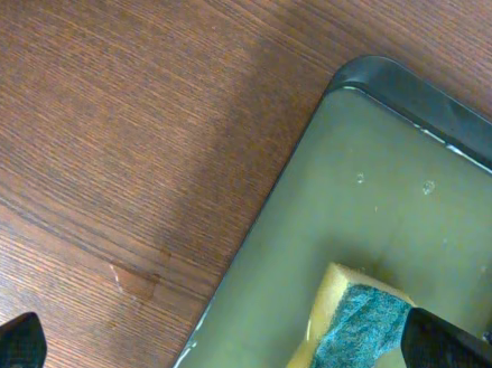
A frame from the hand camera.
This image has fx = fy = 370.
(1) If the gripper ignored the item closer to the image's top edge, which of the shallow pale liquid at column 383, row 206 or the sponge at column 361, row 308 would it pick? Format: JSON
Solution: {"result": "the sponge"}
(2) Suppose a hand presses on the camera-view right side of the shallow pale liquid at column 383, row 206 and shoves it sideways; will the shallow pale liquid at column 383, row 206 go away from the gripper or toward the gripper? Format: JSON
Solution: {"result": "toward the gripper"}
(3) To hold on to the shallow pale liquid at column 383, row 206 for as long as possible while panning, which way should the camera go, left or right? Format: JSON
Solution: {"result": "right"}
